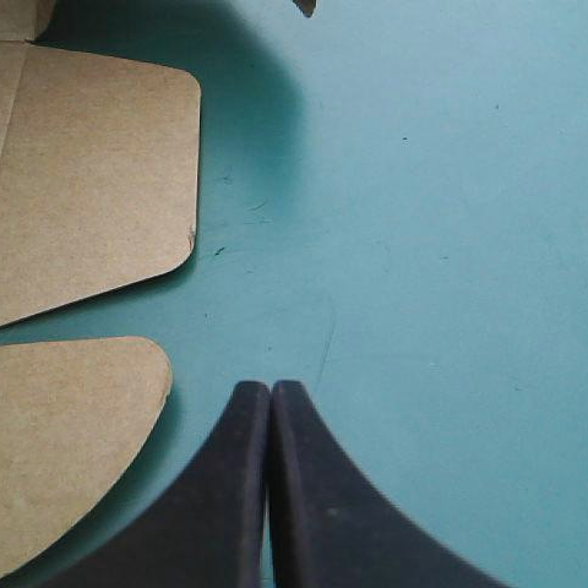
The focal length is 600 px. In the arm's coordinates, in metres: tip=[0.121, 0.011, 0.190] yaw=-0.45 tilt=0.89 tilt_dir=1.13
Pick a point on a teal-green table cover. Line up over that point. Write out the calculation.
Teal-green table cover: pixel (459, 245)
Spot straight below the gripper: (263, 512)
Offset right in the image ≈ 0.087 m
Offset up in the image ≈ 0.116 m
Image right, in the arm's axes = (cos(yaw), sin(yaw)) = (cos(-0.45), sin(-0.45)) = (0.900, -0.435)
Image up, in the arm's axes = (-sin(yaw), cos(yaw)) = (0.435, 0.900)
Move = offset right × image right + offset up × image up = 0.087 × (0.900, -0.435) + 0.116 × (0.435, 0.900) = (0.129, 0.067) m
New position = tip + move = (0.121, 0.011) + (0.129, 0.067) = (0.250, 0.078) m
Distance to move = √(0.129² + 0.067²) = 0.145 m
Lined up to begin with (within 0.02 m)? 0.145 ≥ 0.02, so no
